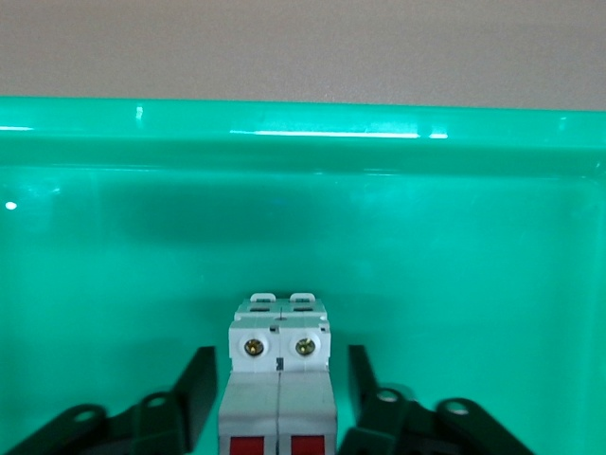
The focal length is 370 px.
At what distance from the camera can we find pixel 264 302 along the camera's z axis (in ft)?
0.518

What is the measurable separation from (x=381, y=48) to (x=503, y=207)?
0.293 ft

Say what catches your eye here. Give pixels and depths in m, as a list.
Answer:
- circuit breaker (281, 346): 0.131 m
- green tray (303, 133): 0.135 m

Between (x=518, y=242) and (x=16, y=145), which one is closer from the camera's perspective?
(x=16, y=145)

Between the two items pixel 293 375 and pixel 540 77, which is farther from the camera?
pixel 540 77

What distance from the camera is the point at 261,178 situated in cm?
16.1

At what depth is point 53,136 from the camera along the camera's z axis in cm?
13.5

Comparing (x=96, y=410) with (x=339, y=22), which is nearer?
(x=96, y=410)

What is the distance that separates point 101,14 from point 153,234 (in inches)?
3.71

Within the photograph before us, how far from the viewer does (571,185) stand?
164mm

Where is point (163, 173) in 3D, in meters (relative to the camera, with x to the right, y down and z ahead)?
(-0.062, -0.024, 0.159)

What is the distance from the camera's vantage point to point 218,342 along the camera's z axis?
16.9 centimetres

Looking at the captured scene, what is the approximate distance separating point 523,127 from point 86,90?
178mm

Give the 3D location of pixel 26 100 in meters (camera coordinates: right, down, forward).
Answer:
(-0.099, -0.046, 0.130)

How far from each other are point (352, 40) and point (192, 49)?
0.068 metres

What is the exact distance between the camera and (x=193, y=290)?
0.166 m

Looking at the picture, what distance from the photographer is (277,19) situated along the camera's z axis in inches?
6.07

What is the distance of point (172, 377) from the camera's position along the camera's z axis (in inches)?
6.71
